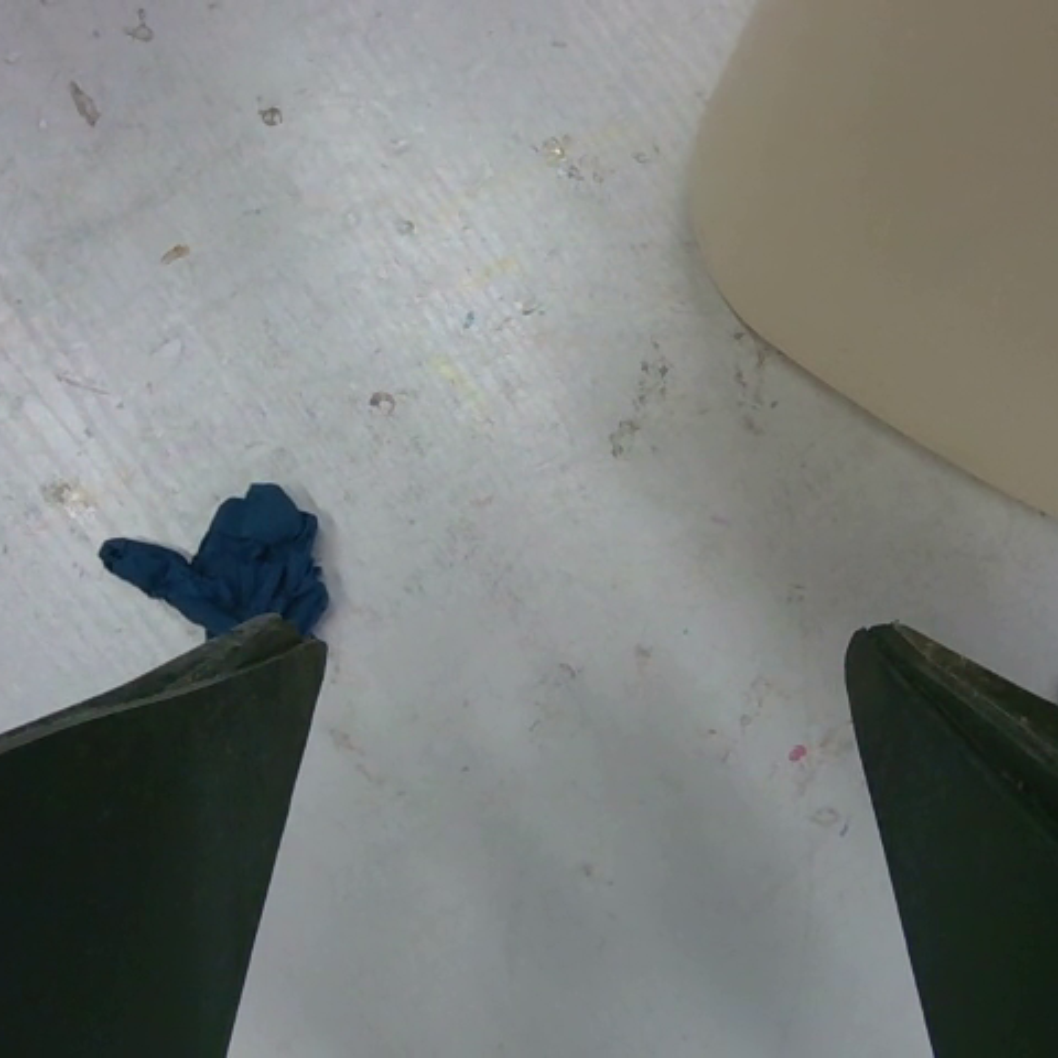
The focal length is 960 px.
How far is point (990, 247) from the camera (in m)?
0.156
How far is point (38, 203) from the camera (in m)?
0.234
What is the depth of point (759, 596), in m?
0.266
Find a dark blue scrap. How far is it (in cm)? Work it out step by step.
Position in the image: (232, 563)
Edges: (104, 563), (316, 557)
Apparent size = √((316 - 104)² + (563 - 557)²) = 212 px
Physical size ≈ 5.0 cm
Depth = focal length × physical size / apparent size = 960 × 5.0 / 212 = 22.6 cm
